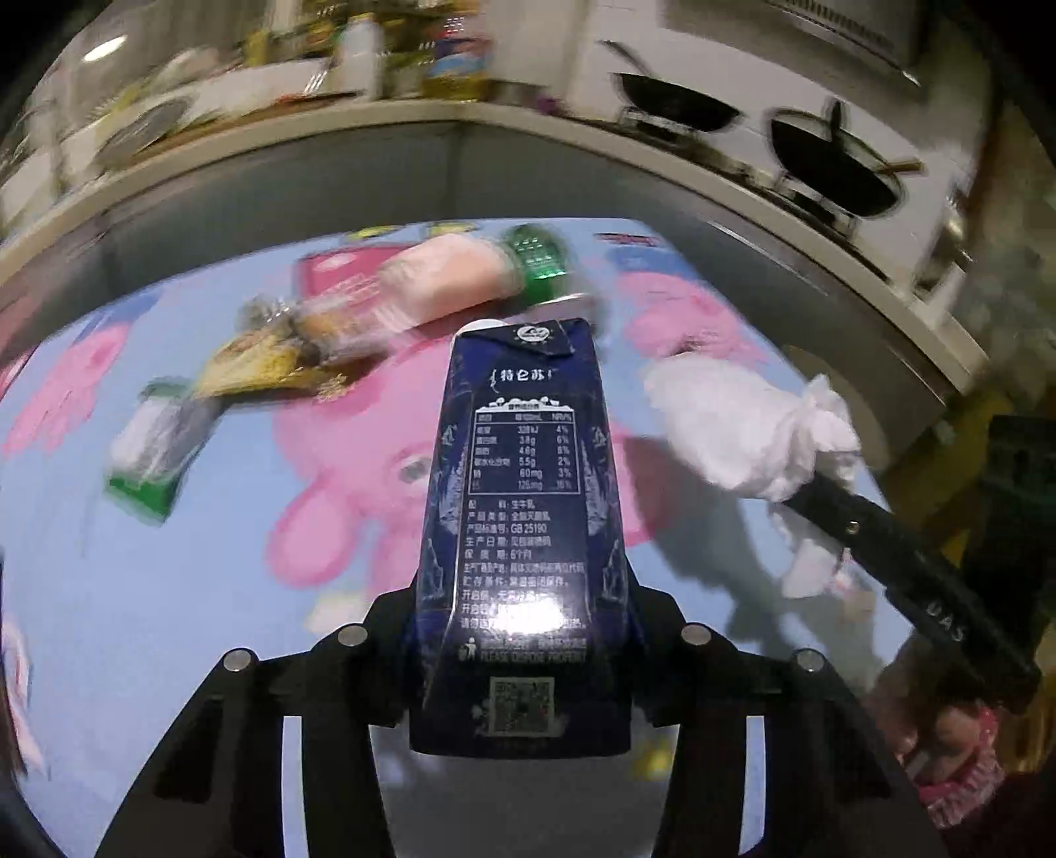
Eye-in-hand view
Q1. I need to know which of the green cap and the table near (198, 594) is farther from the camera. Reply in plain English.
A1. The green cap lies farther out.

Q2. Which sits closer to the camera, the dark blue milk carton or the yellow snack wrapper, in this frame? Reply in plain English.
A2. The dark blue milk carton is closer.

